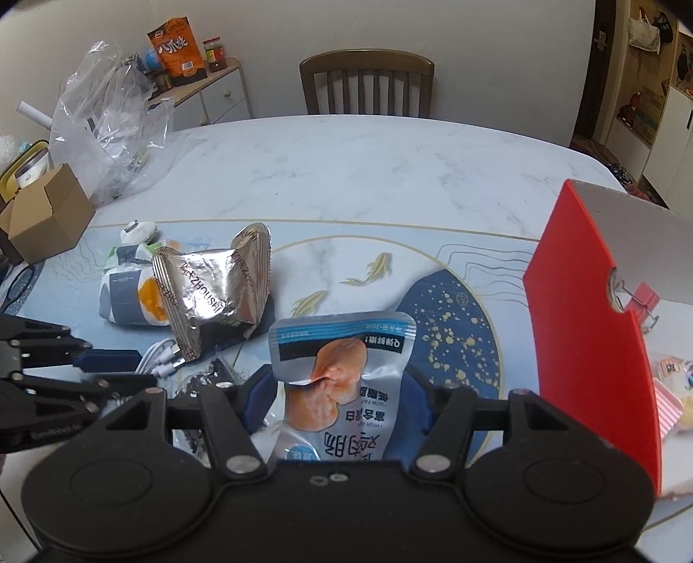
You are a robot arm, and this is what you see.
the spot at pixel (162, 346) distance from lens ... 0.236 m
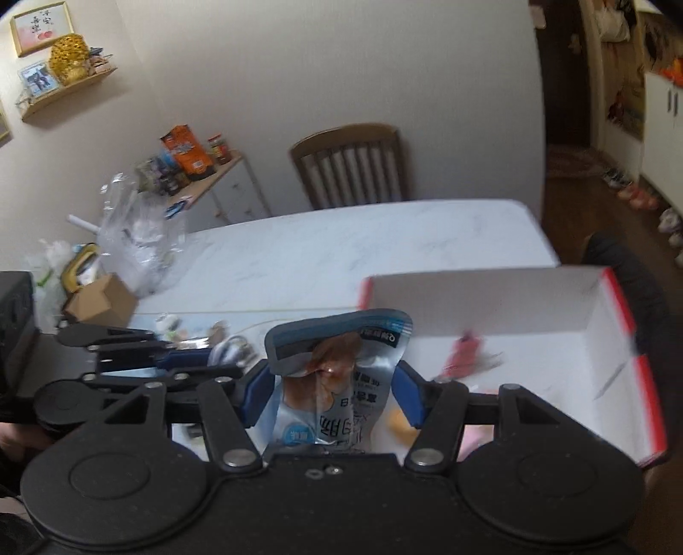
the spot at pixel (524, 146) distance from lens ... 1.000 m
